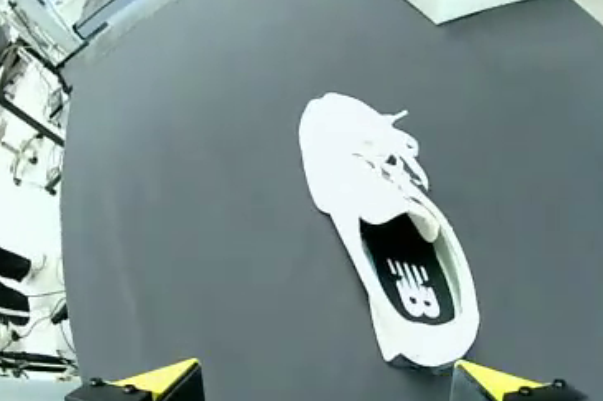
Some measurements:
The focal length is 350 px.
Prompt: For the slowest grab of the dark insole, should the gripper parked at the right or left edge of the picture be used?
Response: left

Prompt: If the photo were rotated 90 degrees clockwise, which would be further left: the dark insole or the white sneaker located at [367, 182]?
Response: the dark insole

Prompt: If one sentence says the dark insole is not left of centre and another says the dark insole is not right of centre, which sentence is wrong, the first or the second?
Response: the second

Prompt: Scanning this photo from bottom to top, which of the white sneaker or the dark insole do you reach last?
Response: the white sneaker

